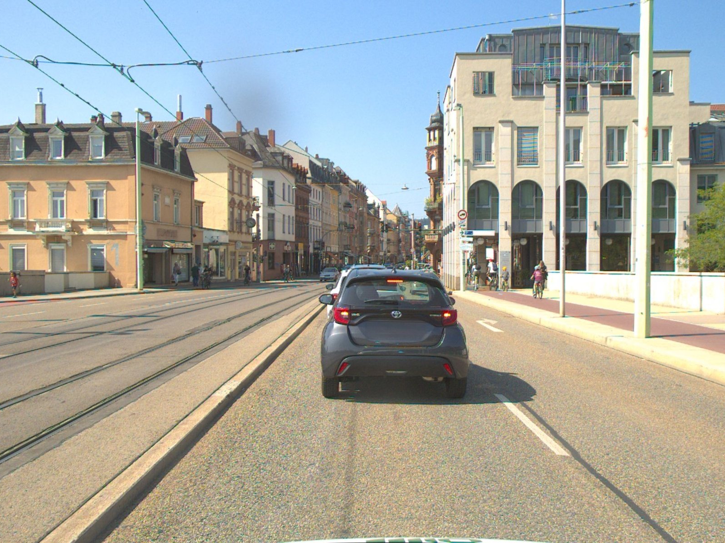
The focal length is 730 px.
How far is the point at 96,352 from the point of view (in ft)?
41.3

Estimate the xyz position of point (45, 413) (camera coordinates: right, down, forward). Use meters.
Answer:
(-3.17, 1.36, 7.44)

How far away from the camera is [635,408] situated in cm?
813

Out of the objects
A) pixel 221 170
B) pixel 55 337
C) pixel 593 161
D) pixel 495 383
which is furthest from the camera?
pixel 221 170

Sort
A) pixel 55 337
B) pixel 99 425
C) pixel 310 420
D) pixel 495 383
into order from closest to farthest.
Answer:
pixel 99 425, pixel 310 420, pixel 495 383, pixel 55 337

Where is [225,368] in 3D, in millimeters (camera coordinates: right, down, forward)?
(-1930, 1303, 10379)

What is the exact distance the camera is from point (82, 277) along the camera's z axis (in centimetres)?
4637

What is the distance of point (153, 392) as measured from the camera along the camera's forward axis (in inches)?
337

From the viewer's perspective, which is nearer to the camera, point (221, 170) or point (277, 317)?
point (277, 317)

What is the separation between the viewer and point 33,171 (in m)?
50.6

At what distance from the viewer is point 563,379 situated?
10.3m

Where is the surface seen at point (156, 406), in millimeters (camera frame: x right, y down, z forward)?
(-2159, 1352, 7742)

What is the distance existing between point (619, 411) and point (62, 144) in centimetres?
4918

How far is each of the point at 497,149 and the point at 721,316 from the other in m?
29.6

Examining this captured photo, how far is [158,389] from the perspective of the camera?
8730mm

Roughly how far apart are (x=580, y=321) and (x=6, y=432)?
14.9 m

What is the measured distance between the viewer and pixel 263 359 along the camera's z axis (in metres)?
11.3

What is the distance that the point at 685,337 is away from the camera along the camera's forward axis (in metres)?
14.2

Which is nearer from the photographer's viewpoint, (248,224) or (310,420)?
(310,420)

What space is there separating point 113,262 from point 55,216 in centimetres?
530

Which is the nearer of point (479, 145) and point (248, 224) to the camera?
point (479, 145)

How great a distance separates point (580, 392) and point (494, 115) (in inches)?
1575

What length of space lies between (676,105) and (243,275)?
1728 inches
